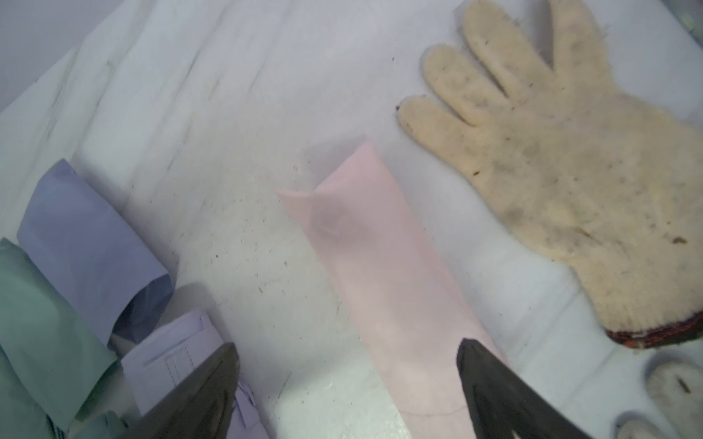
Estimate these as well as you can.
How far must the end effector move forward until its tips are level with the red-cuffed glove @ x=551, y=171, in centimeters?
8.3
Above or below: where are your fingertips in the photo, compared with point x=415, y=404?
Above.
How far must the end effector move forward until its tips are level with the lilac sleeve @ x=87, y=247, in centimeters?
11.5
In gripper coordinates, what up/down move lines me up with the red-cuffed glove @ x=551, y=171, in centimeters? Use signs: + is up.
4.4
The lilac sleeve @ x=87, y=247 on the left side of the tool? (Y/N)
Y.
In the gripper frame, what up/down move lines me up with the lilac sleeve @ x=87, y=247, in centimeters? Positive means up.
-3.0
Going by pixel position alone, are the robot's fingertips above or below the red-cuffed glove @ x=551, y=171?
Below.
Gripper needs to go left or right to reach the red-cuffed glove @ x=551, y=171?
right
